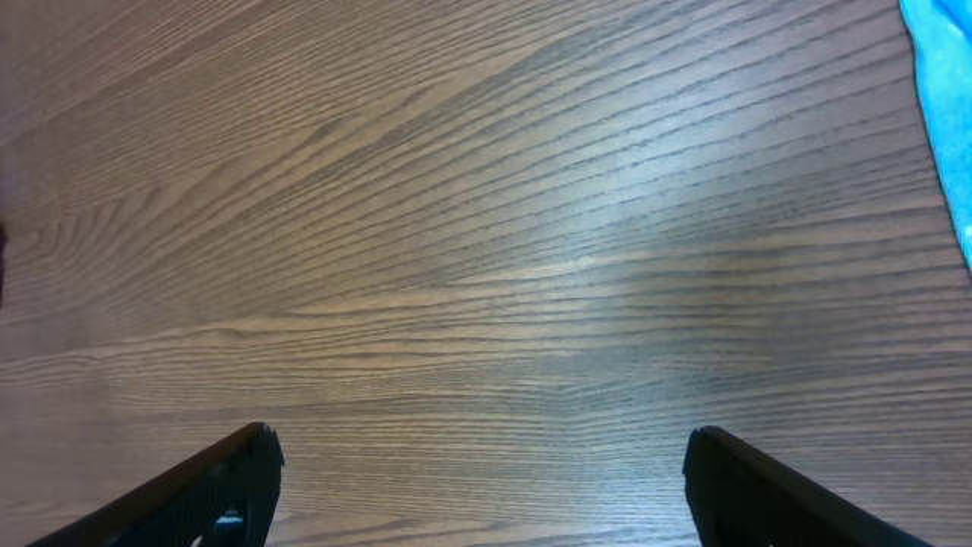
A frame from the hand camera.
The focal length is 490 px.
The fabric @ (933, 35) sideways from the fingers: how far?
0.188 m to the right.

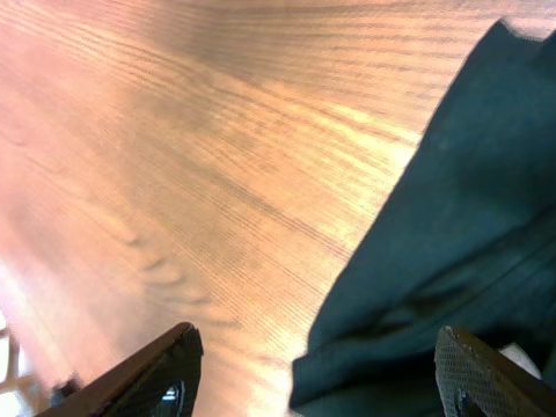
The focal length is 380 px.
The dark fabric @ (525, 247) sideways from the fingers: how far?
0.092 m to the right.

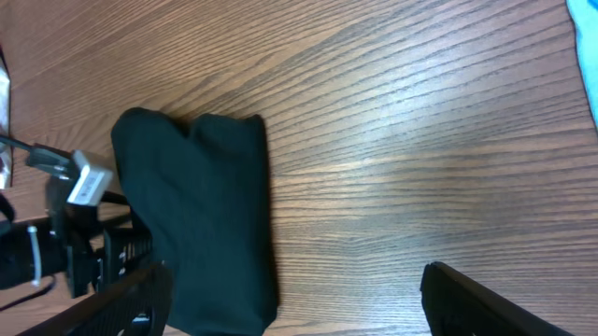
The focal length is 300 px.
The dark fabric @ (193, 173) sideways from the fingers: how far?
0.106 m to the left.

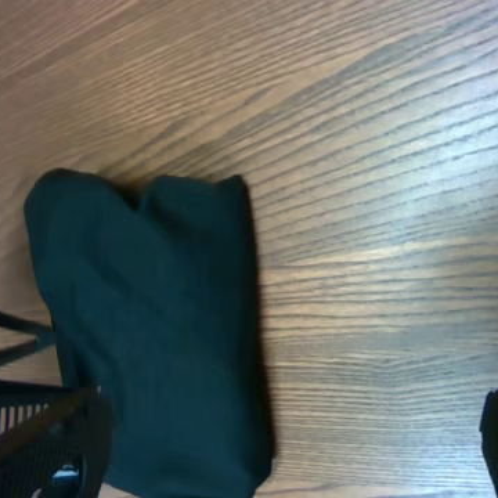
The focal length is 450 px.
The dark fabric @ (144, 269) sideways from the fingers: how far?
0.116 m to the left.

